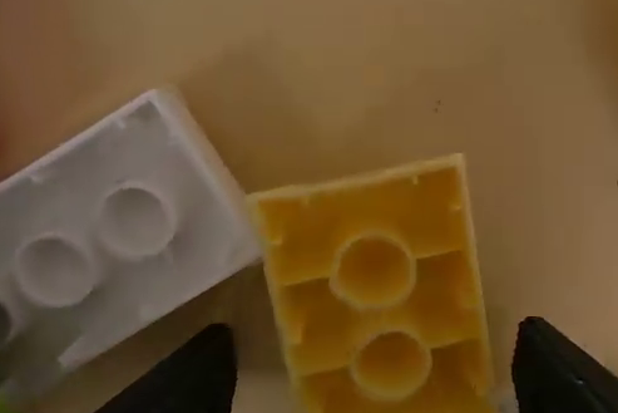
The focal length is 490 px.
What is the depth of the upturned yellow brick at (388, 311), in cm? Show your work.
Real size ≈ 3.4 cm
Endpoints: (280, 333), (481, 294)
Size in the image = √((481 - 280)² + (333 - 294)²) = 205 px
Depth = focal length · real size / size in the image = 490 · 3.4 / 205 = 8.1 cm
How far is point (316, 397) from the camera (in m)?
0.083
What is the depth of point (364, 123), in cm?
9.2
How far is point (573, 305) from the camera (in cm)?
10.2
